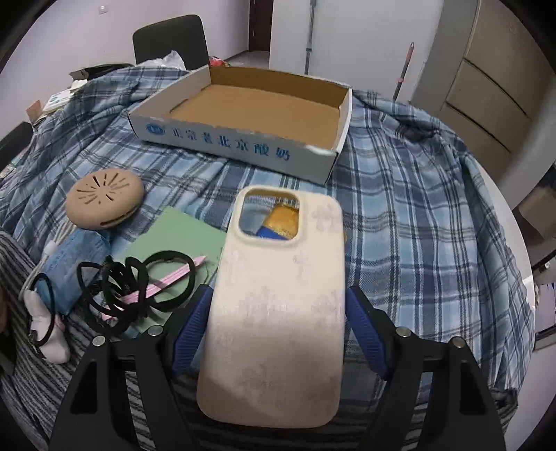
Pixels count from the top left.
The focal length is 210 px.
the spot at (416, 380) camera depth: 4 cm
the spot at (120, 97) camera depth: 23 cm
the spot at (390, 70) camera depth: 86 cm
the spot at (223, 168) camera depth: 19 cm
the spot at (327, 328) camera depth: 9 cm
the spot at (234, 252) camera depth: 11 cm
